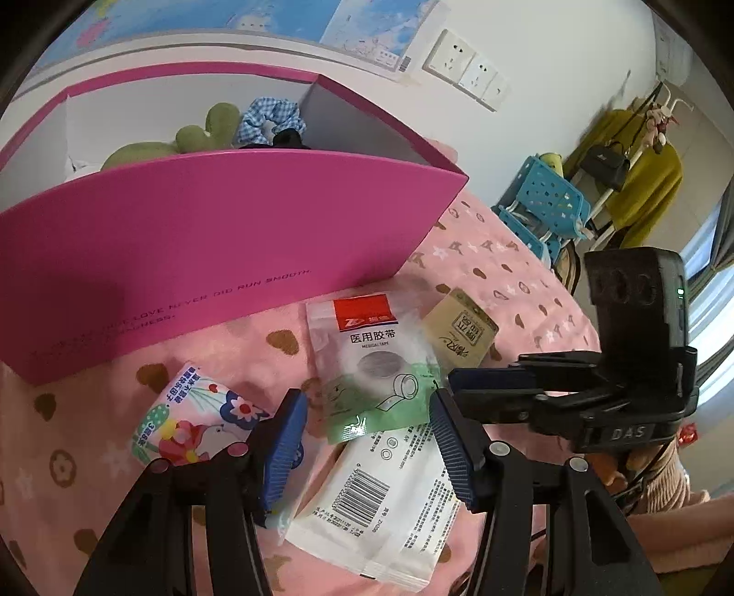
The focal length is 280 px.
- In this picture, how far from the camera is the surface at (428,120)?
A. 413 mm
B. 2287 mm
C. 731 mm
D. 1293 mm
- A.
- which is deeper the surface at (206,161) or the surface at (538,394)
A. the surface at (206,161)
B. the surface at (538,394)
- B.
- How far away from the viewer does the surface at (294,296) sit?
A. 679 mm
B. 89 mm
C. 176 mm
D. 345 mm
- C.
- How far does the camera sit from the surface at (311,219)?
A. 30 mm
B. 61 mm
C. 124 mm
- C.
